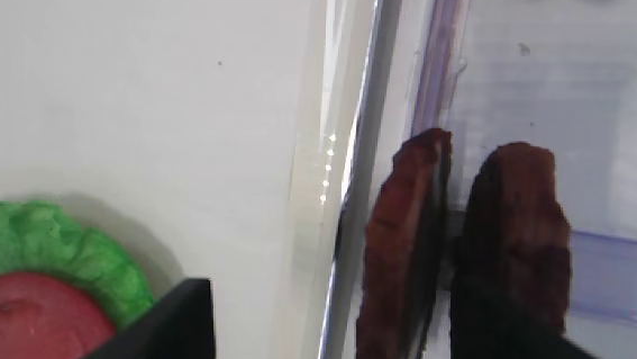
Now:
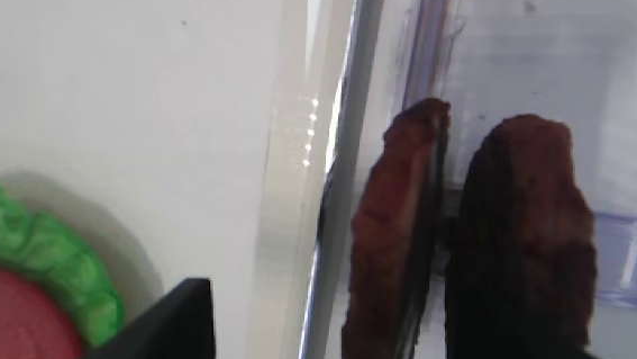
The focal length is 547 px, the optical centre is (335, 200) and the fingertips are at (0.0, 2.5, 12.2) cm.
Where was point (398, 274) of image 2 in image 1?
[403, 272]
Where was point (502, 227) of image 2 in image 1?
[494, 236]
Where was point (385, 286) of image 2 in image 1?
[393, 282]
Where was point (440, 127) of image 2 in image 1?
[443, 152]
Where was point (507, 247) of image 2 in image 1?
[499, 254]
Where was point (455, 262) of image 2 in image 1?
[458, 274]
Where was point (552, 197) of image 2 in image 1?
[534, 209]
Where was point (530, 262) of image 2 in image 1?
[515, 263]
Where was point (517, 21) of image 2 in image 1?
[515, 63]
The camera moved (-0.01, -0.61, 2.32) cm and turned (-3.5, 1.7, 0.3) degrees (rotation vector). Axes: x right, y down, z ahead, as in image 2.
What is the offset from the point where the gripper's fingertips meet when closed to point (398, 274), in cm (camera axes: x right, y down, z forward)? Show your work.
Same point in image 1: (403, 272)
Lens distortion: small
With the camera's turn undone = (403, 272) rotated by (3.5, -1.7, -0.3) degrees = (386, 238)
Shift in y = 238 - 274 = -36 px
Pixels from centre = 238 - 200 = 38 px
Depth = (focal length × move down - pixels from centre × move ahead) / shift = (547 × (-0.61) - 38 × 2.32) / (-36) = (-333.67 - 88.16) / (-36) = -421.83 / (-36) = 11.7 cm
Right of the camera = (x - centre x) × depth / focal length = (398 - 335) × 11.7 / 547 = 1.3 cm
Down from the camera = (y - centre y) × depth / focal length = (274 - 200) × 11.7 / 547 = 1.6 cm
Offset = (right, down, depth) - fingertips = (1.3, 1.6, 11.7) - (0.0, 2.5, 12.2) = (1.3, -0.9, -0.5) cm
Is that point where the fingertips would close? maybe
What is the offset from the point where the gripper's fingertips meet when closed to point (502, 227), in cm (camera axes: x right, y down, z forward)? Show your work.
Same point in image 1: (494, 236)
Lens distortion: small
With the camera's turn undone = (494, 236) rotated by (3.5, -1.7, -0.3) degrees = (476, 202)
Shift in x = 476 - 502 = -26 px
Pixels from centre = 476 - 335 = 141 px
Depth = (focal length × move right - pixels from centre × move ahead) / shift = (547 × (-0.01) - 141 × 2.32) / (-26) = (-5.47 - 327.12) / (-26) = -332.59 / (-26) = 12.8 cm
Right of the camera = (x - centre x) × depth / focal length = (502 - 335) × 12.8 / 547 = 3.9 cm
Down from the camera = (y - centre y) × depth / focal length = (227 - 200) × 12.8 / 547 = 0.6 cm
Offset = (right, down, depth) - fingertips = (3.9, 0.6, 12.8) - (0.0, 2.5, 12.2) = (3.9, -1.9, 0.6) cm
Is that point where the fingertips would close? maybe
